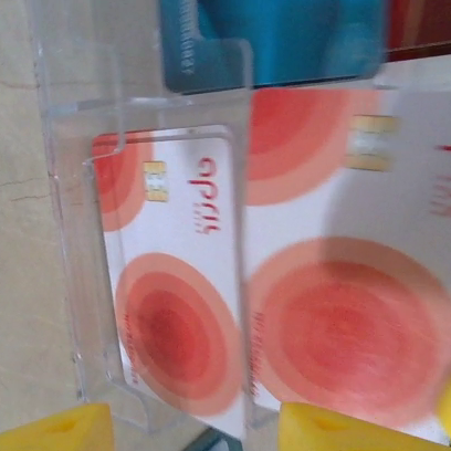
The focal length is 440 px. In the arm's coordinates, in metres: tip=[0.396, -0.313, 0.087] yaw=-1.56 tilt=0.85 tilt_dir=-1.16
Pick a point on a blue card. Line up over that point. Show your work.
Blue card: at (275, 39)
Where the gripper would land: (42, 348)
Gap right in the picture ≈ 0.034 m
Gap up in the picture ≈ 0.086 m
Picture right, in the arm's axes = (cos(yaw), sin(yaw)) = (cos(-1.56), sin(-1.56)) = (0.011, -1.000)
Picture up, in the arm's axes = (-sin(yaw), cos(yaw)) = (1.000, 0.011)
Move = gap right × picture right + gap up × picture up = 0.034 × (0.011, -1.000) + 0.086 × (1.000, 0.011) = (0.086, -0.033) m
Goal = tip + move = (0.396, -0.313) + (0.086, -0.033) = (0.482, -0.346) m
Length of the move = √(0.086² + (-0.033)²) = 0.092 m
Lined up before the move (within 0.02 m)? 0.092 ≥ 0.02, so no
